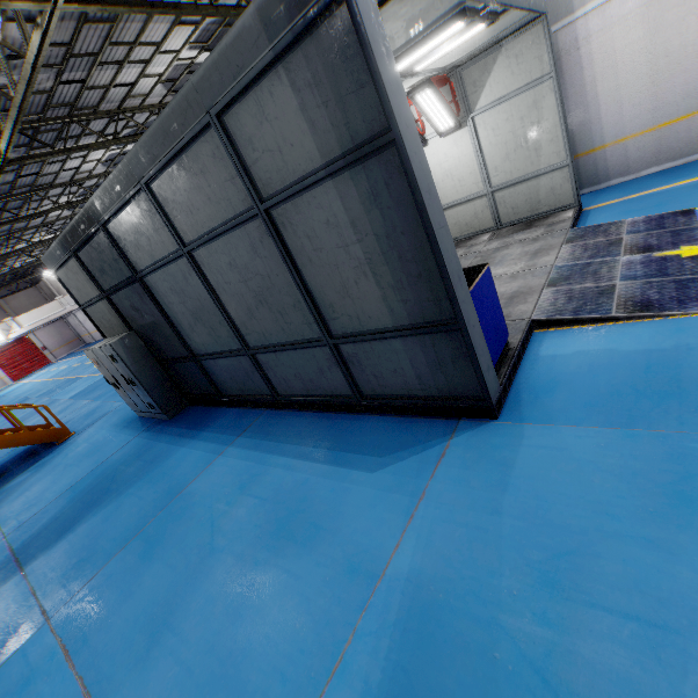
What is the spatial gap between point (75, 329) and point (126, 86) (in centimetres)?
4023

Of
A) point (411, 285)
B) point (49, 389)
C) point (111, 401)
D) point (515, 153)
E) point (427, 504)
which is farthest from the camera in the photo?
point (49, 389)

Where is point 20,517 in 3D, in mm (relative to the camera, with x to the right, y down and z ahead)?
(-6848, 3527, 7814)

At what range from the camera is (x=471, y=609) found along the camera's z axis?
267cm

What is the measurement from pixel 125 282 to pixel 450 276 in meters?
6.67

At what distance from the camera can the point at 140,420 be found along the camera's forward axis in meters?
10.0

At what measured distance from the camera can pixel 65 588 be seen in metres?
5.02

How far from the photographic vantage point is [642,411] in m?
3.49

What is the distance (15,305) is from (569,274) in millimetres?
53383

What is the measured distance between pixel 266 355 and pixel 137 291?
3361 mm

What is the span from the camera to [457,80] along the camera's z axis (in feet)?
29.9

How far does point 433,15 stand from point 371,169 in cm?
288

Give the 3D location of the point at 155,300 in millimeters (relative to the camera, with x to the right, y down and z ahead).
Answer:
(-3733, -927, 7291)

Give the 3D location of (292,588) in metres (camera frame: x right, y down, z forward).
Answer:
(-0.53, 2.27, 3.48)

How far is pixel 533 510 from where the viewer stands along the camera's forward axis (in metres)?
3.11

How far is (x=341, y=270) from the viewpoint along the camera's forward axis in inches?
171

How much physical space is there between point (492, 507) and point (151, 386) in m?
8.12

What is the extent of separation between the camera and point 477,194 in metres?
10.3

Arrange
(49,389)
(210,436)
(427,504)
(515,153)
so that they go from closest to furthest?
(427,504)
(210,436)
(515,153)
(49,389)

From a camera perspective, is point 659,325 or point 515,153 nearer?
point 659,325

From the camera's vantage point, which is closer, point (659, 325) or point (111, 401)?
point (659, 325)

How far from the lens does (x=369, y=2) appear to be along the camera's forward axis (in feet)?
9.56

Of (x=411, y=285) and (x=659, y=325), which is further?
(x=659, y=325)
